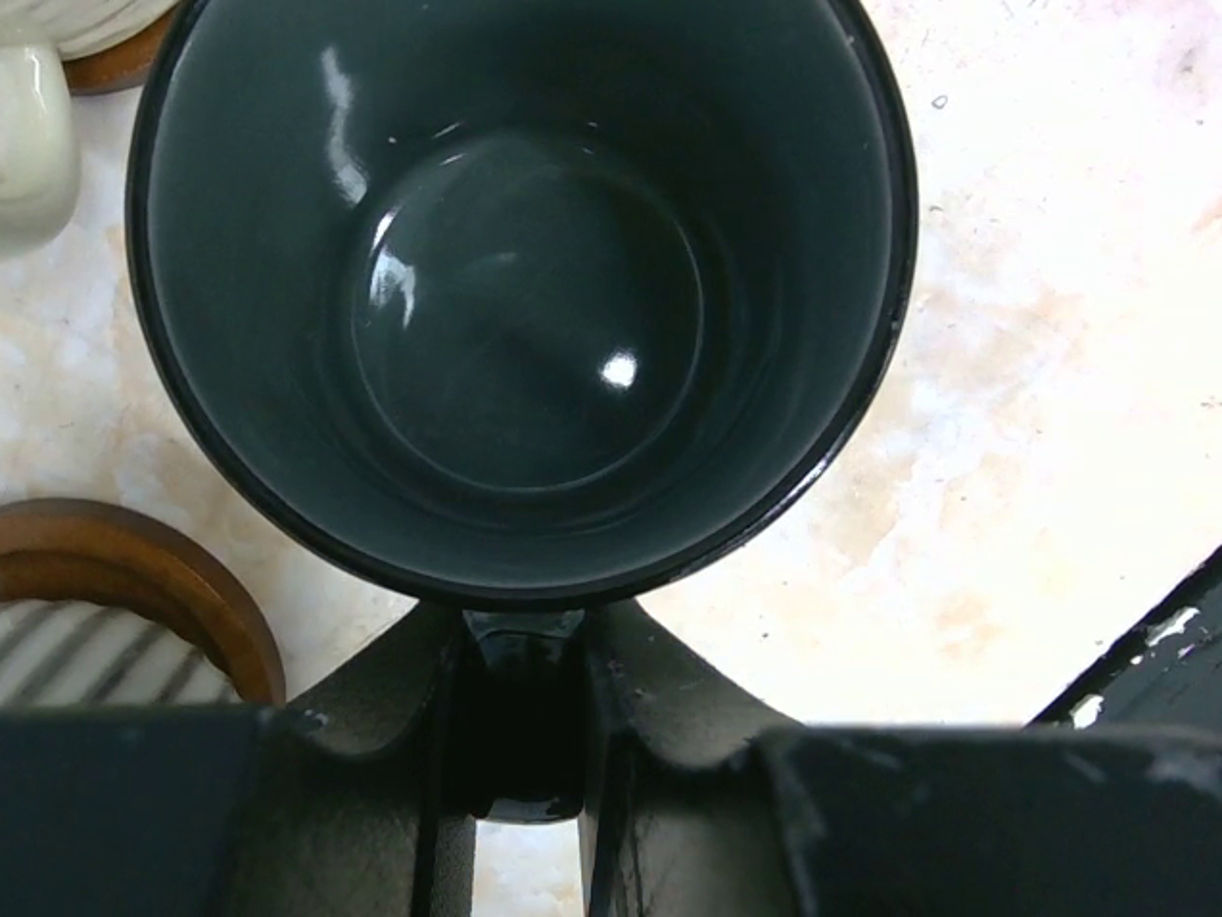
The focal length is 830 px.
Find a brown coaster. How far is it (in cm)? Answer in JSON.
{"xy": [56, 547], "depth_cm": 20.6}
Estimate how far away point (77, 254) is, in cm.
19.5
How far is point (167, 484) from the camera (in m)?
0.213
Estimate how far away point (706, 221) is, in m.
0.125
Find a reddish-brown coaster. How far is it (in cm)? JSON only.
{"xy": [106, 71], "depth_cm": 17.4}
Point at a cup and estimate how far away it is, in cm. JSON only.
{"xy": [524, 221], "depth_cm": 13.2}
